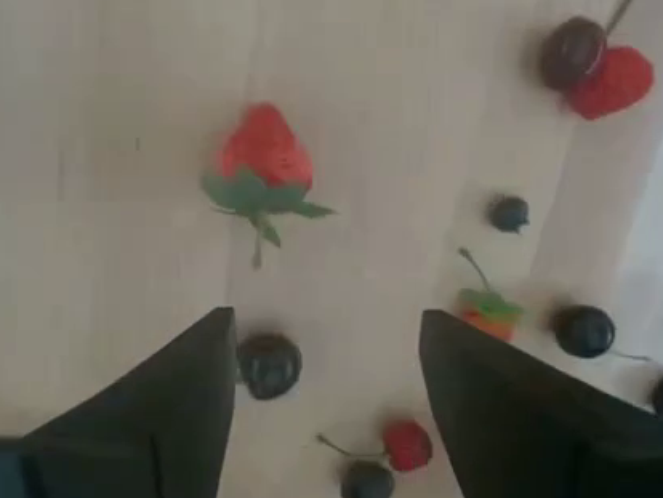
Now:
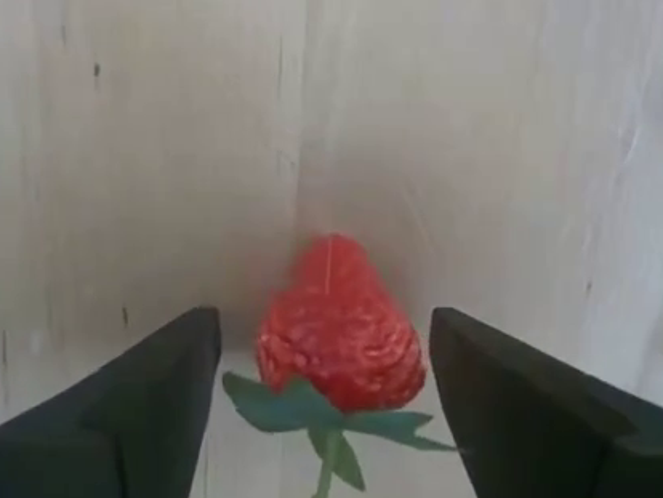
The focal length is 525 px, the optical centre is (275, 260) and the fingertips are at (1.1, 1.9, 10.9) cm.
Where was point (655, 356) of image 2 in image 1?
[461, 213]
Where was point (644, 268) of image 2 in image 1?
[453, 153]
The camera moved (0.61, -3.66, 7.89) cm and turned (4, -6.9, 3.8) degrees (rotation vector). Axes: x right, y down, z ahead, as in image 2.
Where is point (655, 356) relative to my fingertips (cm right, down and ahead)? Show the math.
Match in image 1: (461, 213)
Lens distortion: small
Without the rotation = (461, 213) rotated by (-4, 6.9, -3.8) degrees = (532, 233)
Parallax in x = 532 - 655 = -123 px
Pixels from centre = 532 - 275 = 257 px
Depth = (focal length * move right - pixels from centre * move ahead) / parallax = (525 * 0.61 - 257 * 7.89) / (-123) = (320.25 - 2027.73) / (-123) = -1707.48 / (-123) = 13.9 cm
Right of the camera ≈ 10.2 cm
Down from the camera ≈ 2.6 cm
From the fingertips = (right, down, depth) - fingertips = (10.2, 2.6, 13.9) - (1.1, 1.9, 10.9) = (9.1, 0.7, 3.0) cm
If I closed now, would that point be between the fingertips? no
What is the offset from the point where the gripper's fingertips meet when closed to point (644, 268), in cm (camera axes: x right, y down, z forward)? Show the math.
Match in image 1: (453, 153)
Lens distortion: small
Without the rotation = (453, 153) rotated by (-4, 6.9, -3.8) degrees = (517, 172)
Parallax in x = 517 - 644 = -127 px
Pixels from centre = 517 - 275 = 242 px
Depth = (focal length * move right - pixels from centre * move ahead) / parallax = (525 * 0.61 - 242 * 7.89) / (-127) = (320.25 - 1909.38) / (-127) = -1589.13 / (-127) = 12.5 cm
Right of the camera = (x - centre x) * depth / focal length = (644 - 275) * 12.5 / 525 = 8.8 cm
Down from the camera = (y - centre y) * depth / focal length = (268 - 260) * 12.5 / 525 = 0.2 cm
From the fingertips = (right, down, depth) - fingertips = (8.8, 0.2, 12.5) - (1.1, 1.9, 10.9) = (7.7, -1.7, 1.6) cm
If I closed now, would that point be between the fingertips? no
